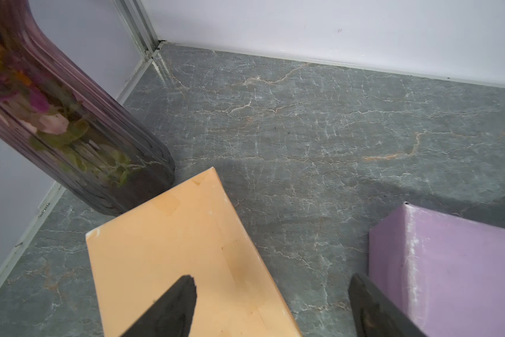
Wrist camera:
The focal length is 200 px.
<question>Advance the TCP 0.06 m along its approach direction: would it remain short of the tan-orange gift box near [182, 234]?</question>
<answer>yes</answer>
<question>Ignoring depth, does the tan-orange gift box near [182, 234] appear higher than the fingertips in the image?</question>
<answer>yes</answer>
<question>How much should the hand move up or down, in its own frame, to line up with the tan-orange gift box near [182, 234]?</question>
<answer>down 0.042 m</answer>
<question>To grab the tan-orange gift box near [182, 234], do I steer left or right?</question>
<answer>left</answer>
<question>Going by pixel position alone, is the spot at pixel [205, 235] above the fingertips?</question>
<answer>yes</answer>
